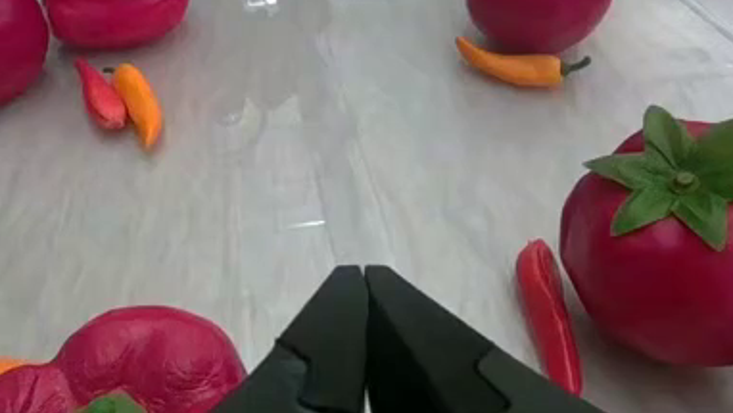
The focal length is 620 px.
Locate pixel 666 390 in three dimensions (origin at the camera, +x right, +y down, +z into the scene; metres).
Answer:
(0.087, 0.054, 0.192)

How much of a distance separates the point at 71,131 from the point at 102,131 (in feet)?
0.05

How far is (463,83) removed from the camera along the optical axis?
305mm

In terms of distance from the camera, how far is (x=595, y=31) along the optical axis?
343 mm

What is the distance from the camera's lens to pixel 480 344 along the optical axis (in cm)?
7.9

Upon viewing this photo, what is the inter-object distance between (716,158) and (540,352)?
0.245 ft

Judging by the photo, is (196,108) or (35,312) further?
(196,108)

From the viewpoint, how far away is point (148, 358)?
0.365 feet

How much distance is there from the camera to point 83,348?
0.11 m

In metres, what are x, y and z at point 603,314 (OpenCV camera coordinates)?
(0.065, 0.029, 0.180)

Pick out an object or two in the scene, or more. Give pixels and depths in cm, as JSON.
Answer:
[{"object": "green stem", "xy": [685, 183], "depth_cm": 16.6}, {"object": "pepper", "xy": [91, 385], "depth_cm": 10.8}, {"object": "red chili", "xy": [547, 315], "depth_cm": 20.0}]

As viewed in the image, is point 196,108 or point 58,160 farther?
point 196,108

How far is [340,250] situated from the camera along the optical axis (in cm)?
22.6

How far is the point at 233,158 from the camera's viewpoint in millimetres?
260

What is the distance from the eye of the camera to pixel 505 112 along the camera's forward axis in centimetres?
29.0

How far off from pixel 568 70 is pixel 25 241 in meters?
0.25

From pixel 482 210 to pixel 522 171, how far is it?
0.099ft

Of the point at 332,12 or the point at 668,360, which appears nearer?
the point at 668,360
